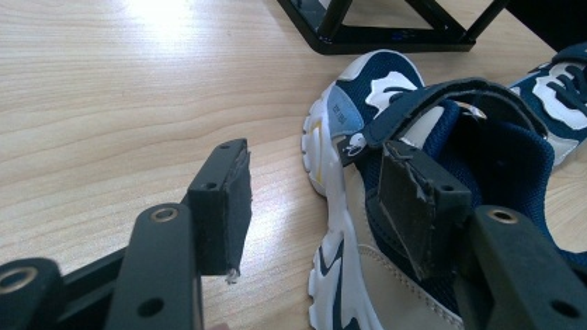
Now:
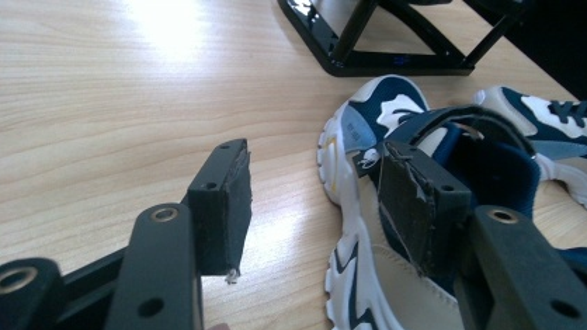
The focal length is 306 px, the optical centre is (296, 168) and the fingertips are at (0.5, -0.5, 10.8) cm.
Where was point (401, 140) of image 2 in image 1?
[391, 123]
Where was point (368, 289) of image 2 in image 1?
[354, 296]
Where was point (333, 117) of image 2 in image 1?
[319, 98]
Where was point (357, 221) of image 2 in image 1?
[343, 215]
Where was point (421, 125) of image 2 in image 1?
[415, 104]
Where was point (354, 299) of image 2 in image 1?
[339, 306]
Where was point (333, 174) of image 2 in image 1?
[318, 162]
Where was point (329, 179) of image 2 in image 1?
[314, 167]
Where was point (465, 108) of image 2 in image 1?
[465, 83]
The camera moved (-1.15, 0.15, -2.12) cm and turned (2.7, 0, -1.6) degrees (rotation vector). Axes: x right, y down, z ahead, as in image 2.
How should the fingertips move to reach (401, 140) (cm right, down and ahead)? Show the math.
Same point in image 1: (391, 123)
Lens distortion: small
With the camera's turn undone = (391, 123) rotated by (-2.7, 0, 1.6) degrees = (391, 140)
Shift in x = 391 - 401 = -10 px
Pixels from centre = 391 - 296 = 95 px
Depth = (focal length * move right - pixels from centre * move ahead) / shift = (306 * (-1.15) - 95 * (-2.12)) / (-10) = (-351.9 - (-201.4)) / (-10) = -150.5 / (-10) = 15.1 cm
Right of the camera = (x - centre x) * depth / focal length = (401 - 296) * 15.1 / 306 = 5.2 cm
Down from the camera = (y - centre y) * depth / focal length = (140 - 168) * 15.1 / 306 = -1.4 cm
Offset = (right, down, depth) - fingertips = (5.2, -1.4, 15.1) - (0.5, -0.5, 10.8) = (4.7, -0.9, 4.3) cm
Is that point where the fingertips would close? no
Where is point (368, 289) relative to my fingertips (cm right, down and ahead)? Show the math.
Same point in image 1: (354, 296)
Lens distortion: small
With the camera's turn undone = (354, 296) rotated by (-2.7, 0, 1.6) degrees = (351, 315)
Shift in y = 315 - 289 = 26 px
Pixels from centre = 315 - 168 = 147 px
Depth = (focal length * move down - pixels from centre * move ahead) / shift = (306 * 0.15 - 147 * (-2.12)) / 26 = (45.9 - (-311.64)) / 26 = 357.54 / 26 = 13.8 cm
Right of the camera = (x - centre x) * depth / focal length = (368 - 296) * 13.8 / 306 = 3.2 cm
Down from the camera = (y - centre y) * depth / focal length = (289 - 168) * 13.8 / 306 = 5.5 cm
Offset = (right, down, depth) - fingertips = (3.2, 5.5, 13.8) - (0.5, -0.5, 10.8) = (2.7, 6.0, 3.0) cm
Is that point where the fingertips would close? no
